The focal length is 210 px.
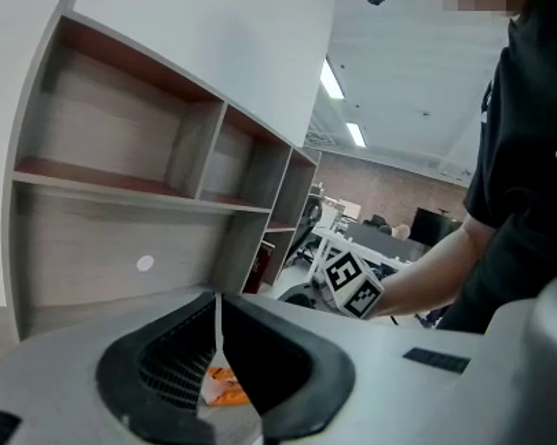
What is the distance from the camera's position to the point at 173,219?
1.668 feet

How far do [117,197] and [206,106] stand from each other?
279 millimetres

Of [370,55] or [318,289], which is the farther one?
[370,55]

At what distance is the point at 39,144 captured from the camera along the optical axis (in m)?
0.182

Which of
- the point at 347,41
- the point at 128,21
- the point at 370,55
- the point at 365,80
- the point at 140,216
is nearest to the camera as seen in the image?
the point at 128,21

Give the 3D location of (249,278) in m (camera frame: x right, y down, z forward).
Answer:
(-0.098, 0.202, 0.746)

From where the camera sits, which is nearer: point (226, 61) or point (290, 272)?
point (226, 61)

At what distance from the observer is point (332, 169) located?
18.320 ft

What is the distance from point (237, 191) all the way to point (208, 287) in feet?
1.209

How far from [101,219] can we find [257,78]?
60.2 centimetres

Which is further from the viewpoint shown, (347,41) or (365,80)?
(365,80)

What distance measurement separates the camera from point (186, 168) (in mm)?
399

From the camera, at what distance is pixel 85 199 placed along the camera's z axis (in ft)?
0.957

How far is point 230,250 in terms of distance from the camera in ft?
2.421

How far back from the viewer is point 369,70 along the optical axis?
2.285m

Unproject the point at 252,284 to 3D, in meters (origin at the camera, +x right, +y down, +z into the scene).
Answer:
(-0.087, 0.228, 0.749)

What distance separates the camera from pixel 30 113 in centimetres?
13.4

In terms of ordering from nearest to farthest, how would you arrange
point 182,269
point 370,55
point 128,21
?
point 128,21
point 182,269
point 370,55

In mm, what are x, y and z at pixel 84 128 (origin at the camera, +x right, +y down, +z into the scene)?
(-343, -167, 242)

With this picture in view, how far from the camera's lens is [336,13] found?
1.455 m

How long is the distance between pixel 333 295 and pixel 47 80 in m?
0.589

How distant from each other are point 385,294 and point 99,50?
2.066ft

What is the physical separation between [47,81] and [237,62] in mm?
472
